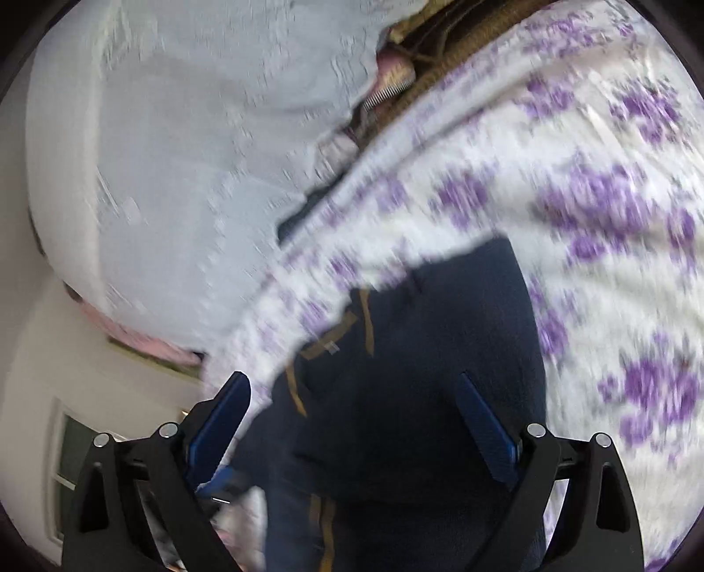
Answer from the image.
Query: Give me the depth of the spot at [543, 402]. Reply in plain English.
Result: The depth of the spot at [543, 402] is 9.5 cm.
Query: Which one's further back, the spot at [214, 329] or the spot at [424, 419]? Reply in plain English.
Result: Out of the spot at [214, 329] and the spot at [424, 419], the one further from the camera is the spot at [214, 329].
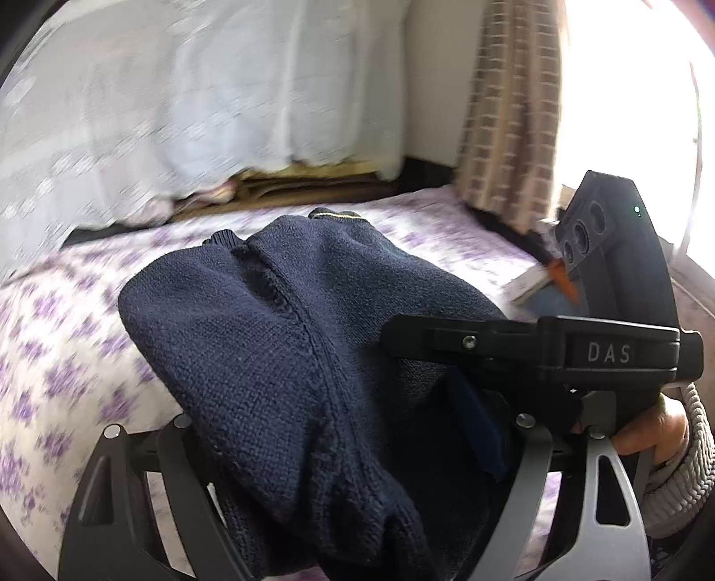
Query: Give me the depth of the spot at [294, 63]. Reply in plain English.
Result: The depth of the spot at [294, 63] is 47.5 cm.
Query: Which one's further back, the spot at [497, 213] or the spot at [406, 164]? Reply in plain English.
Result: Out of the spot at [497, 213] and the spot at [406, 164], the one further from the camera is the spot at [406, 164].
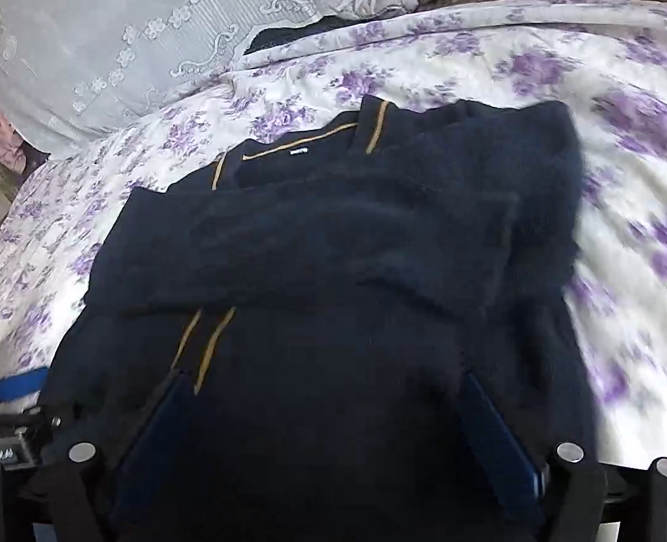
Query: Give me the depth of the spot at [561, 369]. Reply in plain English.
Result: The depth of the spot at [561, 369] is 10.8 cm.
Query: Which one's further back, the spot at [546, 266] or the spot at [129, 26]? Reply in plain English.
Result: Out of the spot at [546, 266] and the spot at [129, 26], the one further from the camera is the spot at [129, 26].
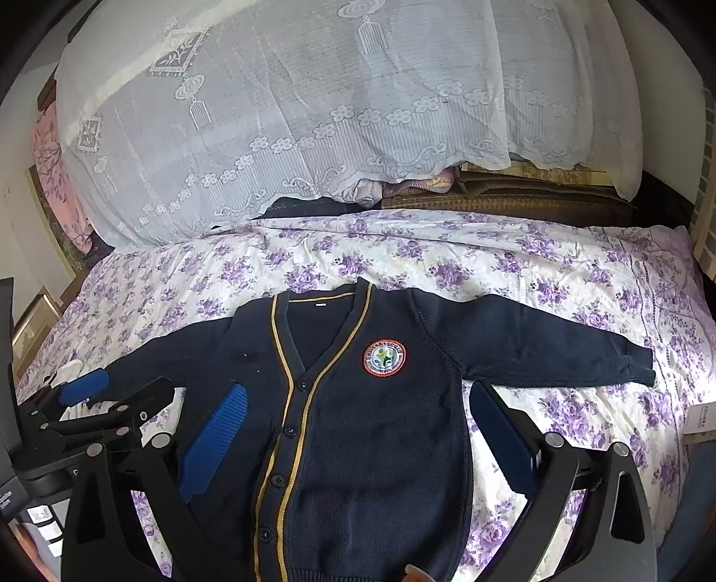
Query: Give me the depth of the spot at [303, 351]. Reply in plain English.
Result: The depth of the spot at [303, 351] is 35.3 cm.
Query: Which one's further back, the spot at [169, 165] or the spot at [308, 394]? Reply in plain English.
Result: Out of the spot at [169, 165] and the spot at [308, 394], the one further from the camera is the spot at [169, 165].
